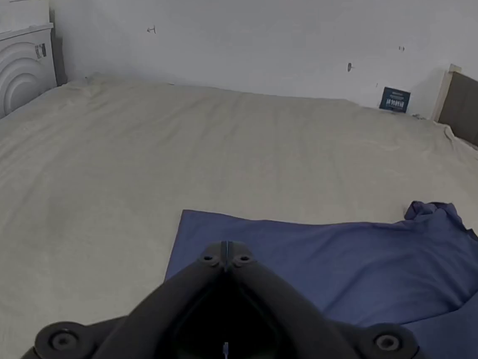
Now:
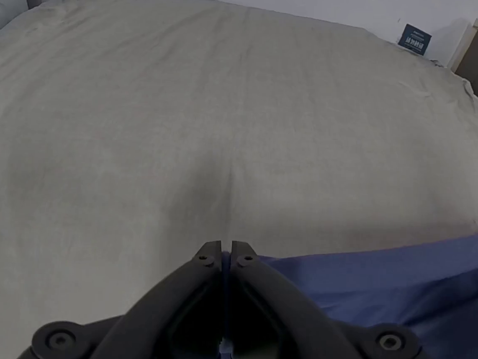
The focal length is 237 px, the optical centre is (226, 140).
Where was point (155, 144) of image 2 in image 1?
[156, 197]
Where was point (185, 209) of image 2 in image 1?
[172, 237]
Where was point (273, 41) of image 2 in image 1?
[256, 122]
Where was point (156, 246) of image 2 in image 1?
[150, 259]
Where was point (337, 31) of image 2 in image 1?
[317, 106]
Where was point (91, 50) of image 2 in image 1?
[112, 128]
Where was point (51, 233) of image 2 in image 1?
[78, 247]
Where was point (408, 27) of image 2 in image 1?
[386, 90]
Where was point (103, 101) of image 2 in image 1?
[121, 167]
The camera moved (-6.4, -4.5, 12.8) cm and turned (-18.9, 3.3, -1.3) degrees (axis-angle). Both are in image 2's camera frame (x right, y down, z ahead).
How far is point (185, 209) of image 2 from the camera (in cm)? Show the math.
Match in image 1: (172, 237)
Lens distortion: too large to triangulate
Estimated depth ≈ 25.1 cm
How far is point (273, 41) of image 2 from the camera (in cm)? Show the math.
Match in image 1: (256, 122)
Lens distortion: too large to triangulate
Estimated depth ≈ 57.1 cm
